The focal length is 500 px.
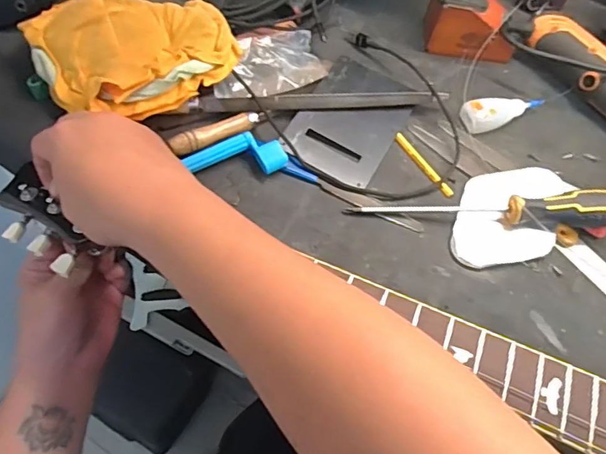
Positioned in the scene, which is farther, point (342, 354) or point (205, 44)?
point (205, 44)

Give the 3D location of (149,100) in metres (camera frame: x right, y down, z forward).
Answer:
(-0.143, -0.118, 0.462)

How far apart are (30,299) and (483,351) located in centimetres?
36.0

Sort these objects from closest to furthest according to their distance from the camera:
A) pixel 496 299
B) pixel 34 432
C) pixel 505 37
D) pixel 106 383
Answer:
1. pixel 34 432
2. pixel 496 299
3. pixel 505 37
4. pixel 106 383

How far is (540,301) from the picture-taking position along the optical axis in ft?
1.46

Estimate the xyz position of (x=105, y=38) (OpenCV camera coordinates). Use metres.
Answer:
(-0.203, -0.194, 0.505)

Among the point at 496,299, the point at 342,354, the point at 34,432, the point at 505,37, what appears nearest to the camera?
the point at 342,354

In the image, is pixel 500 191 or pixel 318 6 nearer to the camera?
pixel 500 191

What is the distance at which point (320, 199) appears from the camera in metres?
0.47

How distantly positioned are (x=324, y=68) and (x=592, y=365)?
1.225ft

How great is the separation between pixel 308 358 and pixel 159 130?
32.1 cm

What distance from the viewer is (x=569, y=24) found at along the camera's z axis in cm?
56.5

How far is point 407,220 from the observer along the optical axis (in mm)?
472

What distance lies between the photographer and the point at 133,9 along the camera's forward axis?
52.7cm

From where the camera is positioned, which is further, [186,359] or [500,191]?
[186,359]

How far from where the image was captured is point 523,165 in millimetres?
512

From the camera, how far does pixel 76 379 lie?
41.2cm

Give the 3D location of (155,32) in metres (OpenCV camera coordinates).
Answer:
(-0.155, -0.205, 0.521)

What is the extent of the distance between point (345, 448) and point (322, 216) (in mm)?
251

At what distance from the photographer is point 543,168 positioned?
1.667 ft

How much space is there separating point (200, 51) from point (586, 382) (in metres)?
0.43

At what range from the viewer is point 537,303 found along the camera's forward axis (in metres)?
0.44

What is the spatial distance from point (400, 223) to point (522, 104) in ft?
0.66
